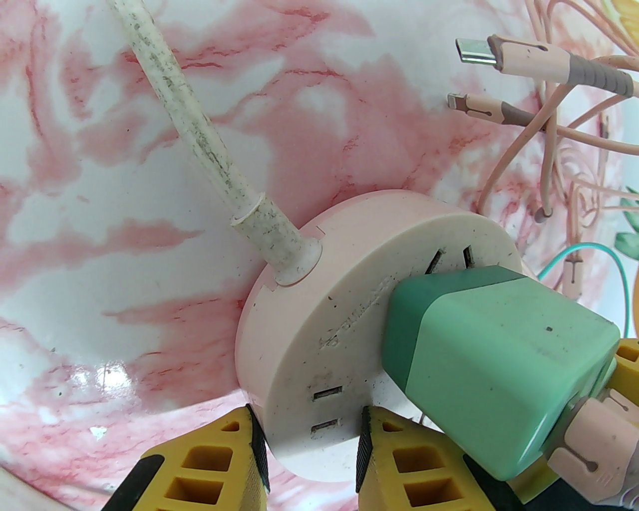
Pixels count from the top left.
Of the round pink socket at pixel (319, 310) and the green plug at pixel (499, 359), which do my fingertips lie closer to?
The round pink socket
